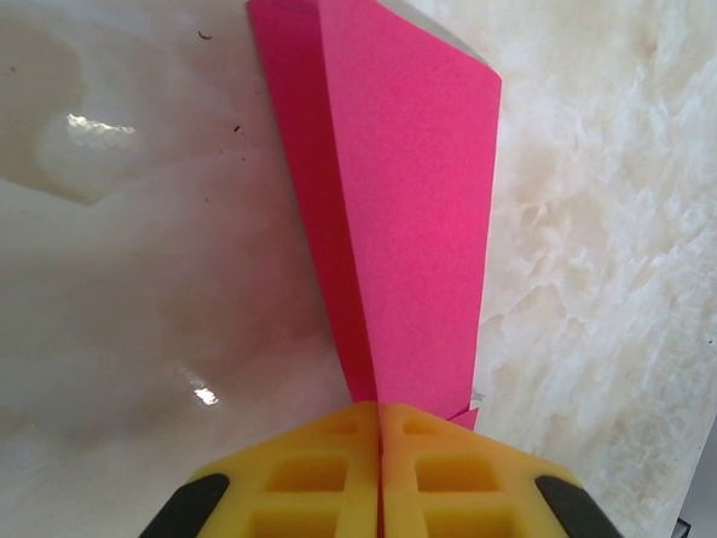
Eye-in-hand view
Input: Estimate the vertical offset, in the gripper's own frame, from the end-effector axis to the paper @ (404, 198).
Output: up 30 millimeters
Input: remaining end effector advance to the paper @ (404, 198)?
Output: 48 millimeters
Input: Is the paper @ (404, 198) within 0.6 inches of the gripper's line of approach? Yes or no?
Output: no
